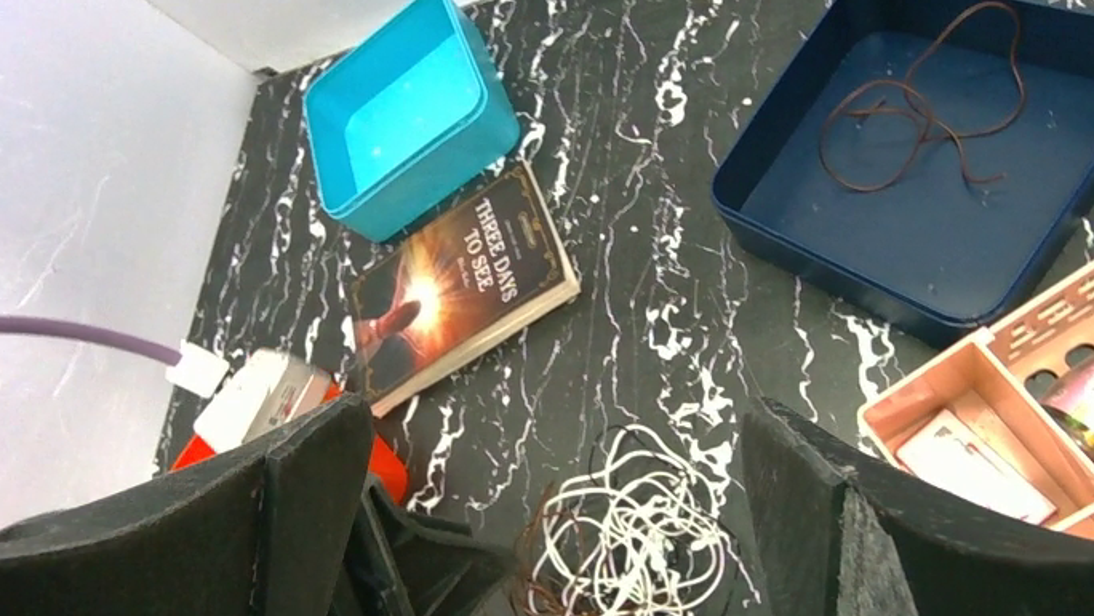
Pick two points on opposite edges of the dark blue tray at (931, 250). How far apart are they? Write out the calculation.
True size ≈ 19.5 cm
Edges: (829, 292), (1033, 3)
Size in the image = √((1033 - 829)² + (292 - 3)²) = 354 px
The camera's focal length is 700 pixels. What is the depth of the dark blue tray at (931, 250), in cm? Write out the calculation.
Depth = focal length × true size / size in the image = 700 × 19.5 / 354 = 38.6 cm
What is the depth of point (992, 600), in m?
0.059
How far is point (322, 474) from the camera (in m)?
0.122
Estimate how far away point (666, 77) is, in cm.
56.1
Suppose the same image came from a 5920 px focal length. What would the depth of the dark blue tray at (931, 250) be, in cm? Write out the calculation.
Depth = focal length × true size / size in the image = 5920 × 19.5 / 354 = 326.1 cm
